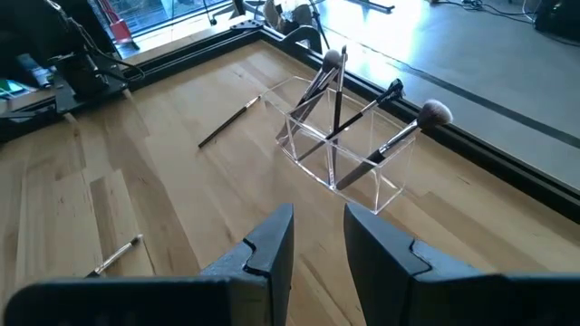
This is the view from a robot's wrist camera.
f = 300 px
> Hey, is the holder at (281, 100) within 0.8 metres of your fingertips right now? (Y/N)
Y
